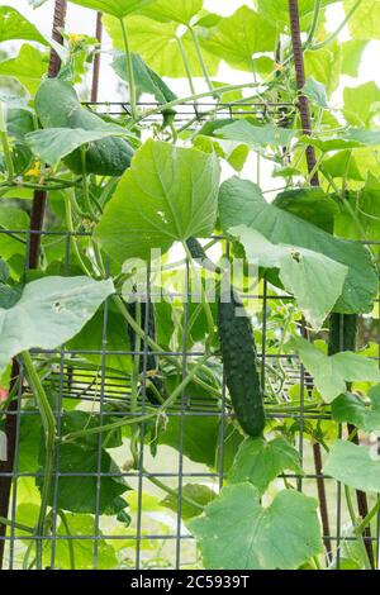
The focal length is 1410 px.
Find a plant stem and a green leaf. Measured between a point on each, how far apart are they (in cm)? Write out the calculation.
Plant stem: pixel (48, 450), depth ≈ 189.4 cm
Green leaf: pixel (257, 531), depth ≈ 172.7 cm
Offset across the image ≈ 28.4 cm
Depth offset = 189.4 − 172.7 = 16.7 cm
Total distance = √(offset across the image² + depth offset²) = √(28.4² + 16.7²) = 32.9 cm
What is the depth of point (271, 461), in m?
1.86
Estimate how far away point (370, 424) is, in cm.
184.3
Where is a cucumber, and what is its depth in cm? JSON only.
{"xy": [241, 366], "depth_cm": 184.5}
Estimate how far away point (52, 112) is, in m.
1.88
